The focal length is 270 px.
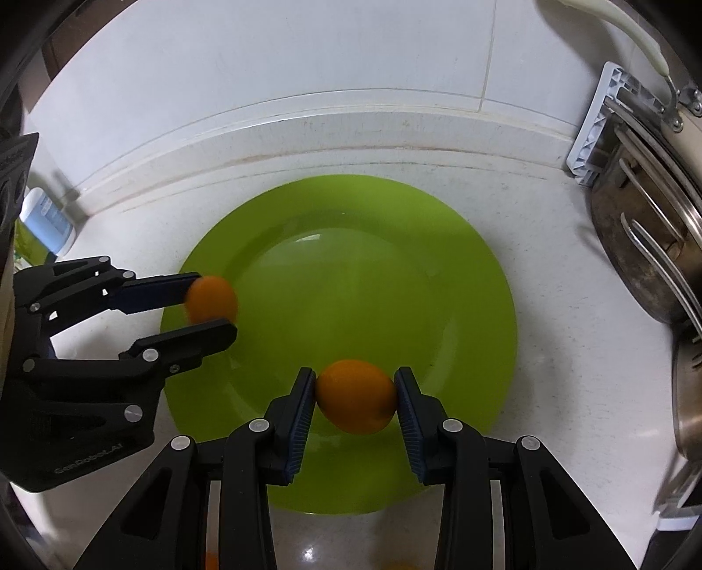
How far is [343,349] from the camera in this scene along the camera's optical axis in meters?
0.15

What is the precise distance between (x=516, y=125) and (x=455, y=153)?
79mm

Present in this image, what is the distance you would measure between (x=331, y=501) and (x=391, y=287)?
4.87 inches

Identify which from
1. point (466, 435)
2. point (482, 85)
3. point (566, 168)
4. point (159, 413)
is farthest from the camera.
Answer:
point (566, 168)

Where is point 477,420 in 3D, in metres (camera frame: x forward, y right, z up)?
(0.113, 0.059, -0.058)

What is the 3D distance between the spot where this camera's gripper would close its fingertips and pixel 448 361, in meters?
0.05

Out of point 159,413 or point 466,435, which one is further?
point 159,413

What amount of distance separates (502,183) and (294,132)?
207 millimetres

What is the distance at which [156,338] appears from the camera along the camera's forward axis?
0.09 metres

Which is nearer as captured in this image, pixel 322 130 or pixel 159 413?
pixel 159 413

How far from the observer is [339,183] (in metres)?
0.19

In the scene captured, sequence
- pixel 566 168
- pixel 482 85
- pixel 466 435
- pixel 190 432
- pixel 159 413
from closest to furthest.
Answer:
pixel 466 435
pixel 190 432
pixel 159 413
pixel 482 85
pixel 566 168

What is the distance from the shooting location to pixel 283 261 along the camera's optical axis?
177 mm

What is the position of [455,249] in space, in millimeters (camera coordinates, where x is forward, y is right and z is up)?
(161, 63, 33)

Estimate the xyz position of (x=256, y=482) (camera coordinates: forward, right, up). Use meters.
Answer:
(0.054, -0.025, -0.046)

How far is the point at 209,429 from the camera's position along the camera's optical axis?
0.12m

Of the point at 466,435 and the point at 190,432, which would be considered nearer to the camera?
the point at 466,435

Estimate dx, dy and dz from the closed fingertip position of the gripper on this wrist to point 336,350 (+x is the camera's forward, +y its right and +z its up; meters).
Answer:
(0.019, -0.011, 0.009)

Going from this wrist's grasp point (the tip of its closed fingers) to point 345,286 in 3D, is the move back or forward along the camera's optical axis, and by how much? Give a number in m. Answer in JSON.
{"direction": "forward", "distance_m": 0.037}

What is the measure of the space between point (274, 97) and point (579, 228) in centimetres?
31.9

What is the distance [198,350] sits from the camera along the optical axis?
0.10m

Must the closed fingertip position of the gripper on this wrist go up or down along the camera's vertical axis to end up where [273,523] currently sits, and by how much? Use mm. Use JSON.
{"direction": "down", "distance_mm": 87}

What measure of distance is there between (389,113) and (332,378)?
23.3 centimetres

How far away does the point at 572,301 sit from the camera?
15.5cm

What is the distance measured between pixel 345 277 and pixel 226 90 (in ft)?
0.74

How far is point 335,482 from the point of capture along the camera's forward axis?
107 millimetres

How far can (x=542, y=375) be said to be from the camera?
13.5 cm
